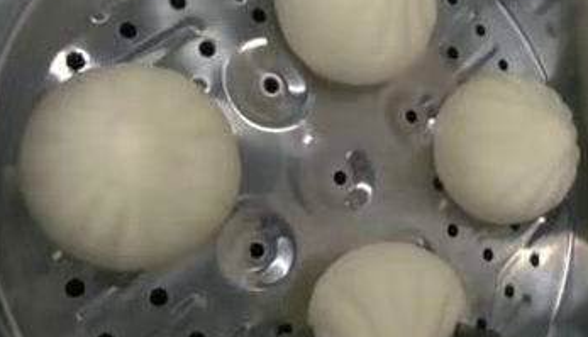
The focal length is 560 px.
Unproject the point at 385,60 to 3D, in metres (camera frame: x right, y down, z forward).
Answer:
(0.040, -0.047, 0.245)

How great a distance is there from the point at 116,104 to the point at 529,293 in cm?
21.6

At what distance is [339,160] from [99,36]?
0.112 meters

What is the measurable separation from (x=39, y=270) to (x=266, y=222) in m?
0.087

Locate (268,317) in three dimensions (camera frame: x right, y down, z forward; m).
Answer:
(-0.010, 0.063, 0.236)

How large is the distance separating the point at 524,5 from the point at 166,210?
210 millimetres

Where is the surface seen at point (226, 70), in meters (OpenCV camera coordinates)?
(-0.028, -0.042, 0.253)

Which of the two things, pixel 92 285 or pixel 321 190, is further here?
pixel 321 190

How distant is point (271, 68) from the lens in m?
0.259

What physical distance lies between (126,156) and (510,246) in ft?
0.634

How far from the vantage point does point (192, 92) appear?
20.9cm

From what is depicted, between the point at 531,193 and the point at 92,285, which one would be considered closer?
the point at 92,285

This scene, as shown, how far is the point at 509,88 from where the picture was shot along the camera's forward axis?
257 millimetres

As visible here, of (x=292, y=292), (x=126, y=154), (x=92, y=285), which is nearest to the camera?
(x=126, y=154)

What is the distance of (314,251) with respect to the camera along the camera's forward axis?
24.7cm

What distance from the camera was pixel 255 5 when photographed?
26.3cm

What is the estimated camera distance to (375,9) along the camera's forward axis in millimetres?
235

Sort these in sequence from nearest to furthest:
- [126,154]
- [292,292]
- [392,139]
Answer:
[126,154], [292,292], [392,139]

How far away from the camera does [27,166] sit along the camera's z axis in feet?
0.650

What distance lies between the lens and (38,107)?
0.675 ft

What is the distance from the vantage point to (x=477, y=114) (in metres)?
0.256

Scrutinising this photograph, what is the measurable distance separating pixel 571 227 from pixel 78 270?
239mm
